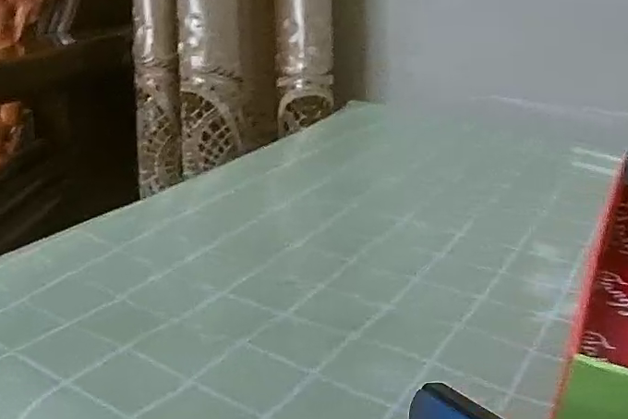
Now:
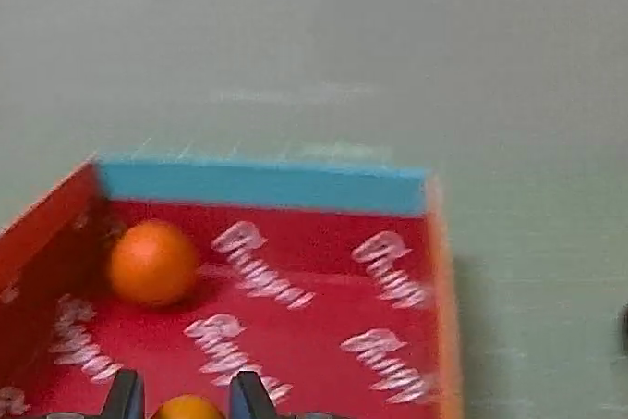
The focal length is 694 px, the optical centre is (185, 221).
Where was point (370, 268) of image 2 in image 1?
out of view
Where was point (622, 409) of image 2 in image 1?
out of view
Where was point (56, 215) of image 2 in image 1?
[619, 191]
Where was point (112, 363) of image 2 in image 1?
out of view
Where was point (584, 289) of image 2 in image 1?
out of view
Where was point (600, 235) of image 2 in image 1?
out of view
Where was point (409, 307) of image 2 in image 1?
out of view
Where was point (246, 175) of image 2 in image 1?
out of view
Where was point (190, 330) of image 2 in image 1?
out of view
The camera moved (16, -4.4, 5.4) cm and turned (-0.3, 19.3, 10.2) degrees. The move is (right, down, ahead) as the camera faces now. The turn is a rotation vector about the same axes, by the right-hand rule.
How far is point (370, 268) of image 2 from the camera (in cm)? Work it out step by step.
Same point in image 1: out of view, so can't triangulate
Estimated depth ≈ 31.8 cm
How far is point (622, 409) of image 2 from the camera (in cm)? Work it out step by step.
Same point in image 1: out of view, so can't triangulate
Estimated depth ≈ 21.9 cm
